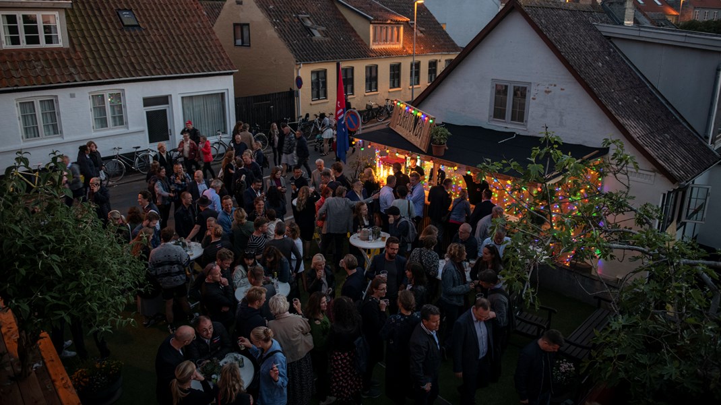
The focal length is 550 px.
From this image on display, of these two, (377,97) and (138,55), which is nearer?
(138,55)

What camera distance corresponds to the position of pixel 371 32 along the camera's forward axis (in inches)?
1188

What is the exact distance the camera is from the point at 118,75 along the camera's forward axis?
743 inches

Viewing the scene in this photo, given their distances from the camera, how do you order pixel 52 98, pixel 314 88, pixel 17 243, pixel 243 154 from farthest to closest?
pixel 314 88 > pixel 52 98 > pixel 243 154 > pixel 17 243

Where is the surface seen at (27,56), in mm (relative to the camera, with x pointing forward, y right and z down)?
(17234, -10367, -4529)

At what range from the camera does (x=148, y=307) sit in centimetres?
956

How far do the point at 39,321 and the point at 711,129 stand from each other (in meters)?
14.3

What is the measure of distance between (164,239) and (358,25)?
23824 millimetres

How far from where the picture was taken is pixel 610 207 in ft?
25.3

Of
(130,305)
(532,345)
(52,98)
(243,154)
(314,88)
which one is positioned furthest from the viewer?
(314,88)

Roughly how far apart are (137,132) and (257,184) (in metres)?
10.2

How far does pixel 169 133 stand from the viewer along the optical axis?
21141mm

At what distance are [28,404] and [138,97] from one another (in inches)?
576

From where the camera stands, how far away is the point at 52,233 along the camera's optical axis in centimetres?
580

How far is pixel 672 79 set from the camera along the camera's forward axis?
45.3 ft

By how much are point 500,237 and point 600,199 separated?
233cm

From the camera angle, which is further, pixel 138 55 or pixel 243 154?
pixel 138 55

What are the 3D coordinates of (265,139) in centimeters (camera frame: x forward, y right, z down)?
(2345, -404, -268)

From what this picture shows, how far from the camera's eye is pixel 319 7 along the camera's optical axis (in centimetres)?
3008

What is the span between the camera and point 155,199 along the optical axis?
41.5 feet

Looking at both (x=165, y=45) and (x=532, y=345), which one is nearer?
(x=532, y=345)

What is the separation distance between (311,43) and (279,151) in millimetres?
12014

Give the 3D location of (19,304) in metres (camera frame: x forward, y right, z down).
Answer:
(5.47, -3.37, 1.01)
